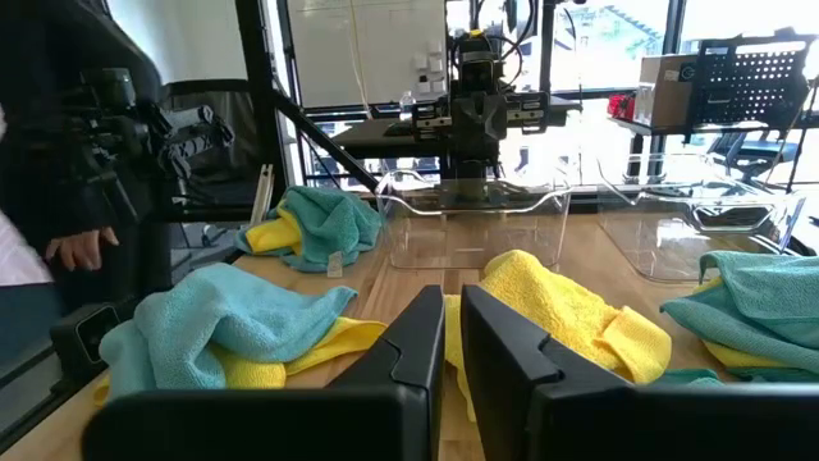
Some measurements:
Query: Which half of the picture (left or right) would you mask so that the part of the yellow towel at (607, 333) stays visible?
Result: left
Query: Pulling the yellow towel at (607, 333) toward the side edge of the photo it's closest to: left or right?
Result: right
